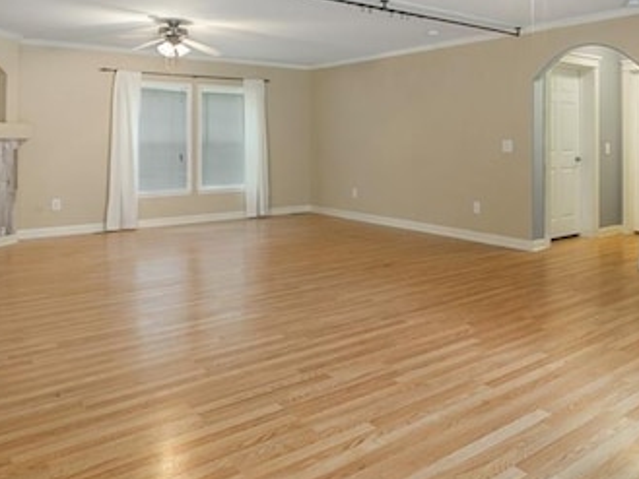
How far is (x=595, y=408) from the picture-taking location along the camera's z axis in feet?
8.31

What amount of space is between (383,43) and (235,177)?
335 cm

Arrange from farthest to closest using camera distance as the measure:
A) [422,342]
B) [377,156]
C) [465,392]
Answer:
1. [377,156]
2. [422,342]
3. [465,392]

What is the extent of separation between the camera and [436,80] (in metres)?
7.03

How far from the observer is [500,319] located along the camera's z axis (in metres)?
3.88

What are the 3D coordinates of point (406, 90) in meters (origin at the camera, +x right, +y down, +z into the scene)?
(1.20, -2.04, 7.49)

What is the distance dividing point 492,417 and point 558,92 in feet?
17.4

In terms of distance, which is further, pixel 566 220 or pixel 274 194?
pixel 274 194

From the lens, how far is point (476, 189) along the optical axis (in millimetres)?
6683

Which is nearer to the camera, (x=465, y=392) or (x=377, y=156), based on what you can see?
(x=465, y=392)

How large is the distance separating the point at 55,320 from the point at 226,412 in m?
2.04

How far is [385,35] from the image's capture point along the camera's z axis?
253 inches

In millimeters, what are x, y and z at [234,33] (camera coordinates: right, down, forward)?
(-959, -2384, 6568)

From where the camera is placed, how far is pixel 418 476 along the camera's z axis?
2155 millimetres

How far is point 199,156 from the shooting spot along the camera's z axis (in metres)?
8.73

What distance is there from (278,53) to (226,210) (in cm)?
256

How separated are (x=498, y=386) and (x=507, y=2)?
3.53 meters

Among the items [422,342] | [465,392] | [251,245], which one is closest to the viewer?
[465,392]

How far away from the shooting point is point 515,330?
363cm

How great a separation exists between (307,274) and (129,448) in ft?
9.77

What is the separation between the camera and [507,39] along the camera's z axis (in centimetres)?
599

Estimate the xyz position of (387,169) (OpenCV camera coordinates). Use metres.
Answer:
(0.99, -1.01, 8.03)
